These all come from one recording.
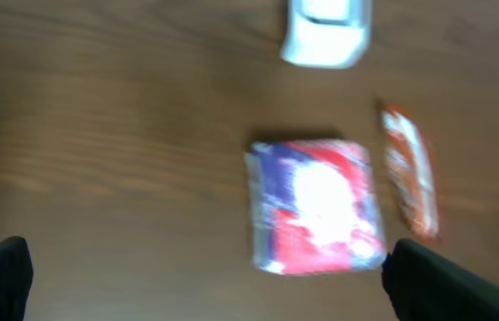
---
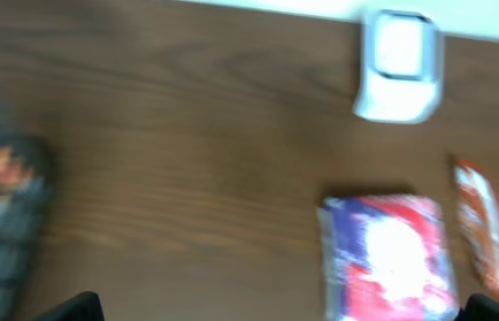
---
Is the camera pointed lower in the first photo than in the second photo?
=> yes
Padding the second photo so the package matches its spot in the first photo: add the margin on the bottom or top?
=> bottom
